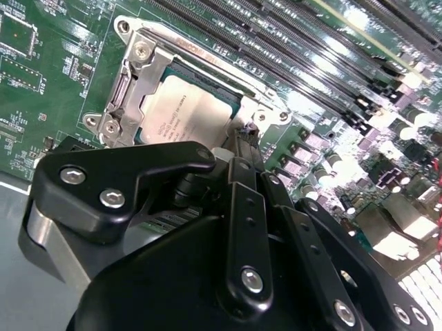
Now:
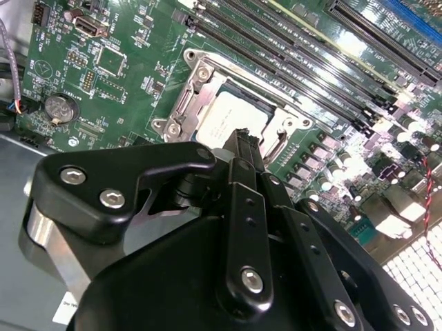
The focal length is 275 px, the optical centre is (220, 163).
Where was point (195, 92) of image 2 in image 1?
[133, 77]
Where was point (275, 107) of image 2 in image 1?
[242, 95]
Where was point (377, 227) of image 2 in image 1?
[375, 247]
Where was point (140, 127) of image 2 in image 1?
[70, 125]
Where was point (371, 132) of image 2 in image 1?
[367, 128]
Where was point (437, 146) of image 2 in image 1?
out of view
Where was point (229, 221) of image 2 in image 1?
on the gripper
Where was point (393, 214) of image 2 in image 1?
[394, 230]
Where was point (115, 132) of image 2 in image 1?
[38, 131]
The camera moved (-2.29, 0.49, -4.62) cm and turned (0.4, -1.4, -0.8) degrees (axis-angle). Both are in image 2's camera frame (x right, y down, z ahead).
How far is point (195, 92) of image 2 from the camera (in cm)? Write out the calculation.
Match in image 1: (133, 77)
Lens distortion: small
Without the rotation = (133, 77) rotated by (-0.4, 1.4, 0.8) degrees = (142, 79)
Shift in x = 142 - 195 = -53 px
Pixels from centre = 142 - 220 = -78 px
Depth = (focal length * move right - pixels from centre * move ahead) / shift = (275 * (-2.29) - (-78) * (-4.62)) / (-53) = (-629.75 - 360.36) / (-53) = -990.11 / (-53) = 18.7 cm
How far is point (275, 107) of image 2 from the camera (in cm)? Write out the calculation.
Match in image 1: (242, 95)
Lens distortion: small
Without the rotation = (242, 95) rotated by (-0.4, 1.4, 0.8) degrees = (250, 97)
Shift in x = 250 - 275 = -25 px
Pixels from centre = 250 - 220 = 30 px
Depth = (focal length * move right - pixels from centre * move ahead) / shift = (275 * (-2.29) - 30 * (-4.62)) / (-25) = (-629.75 - (-138.6)) / (-25) = -491.15 / (-25) = 19.6 cm
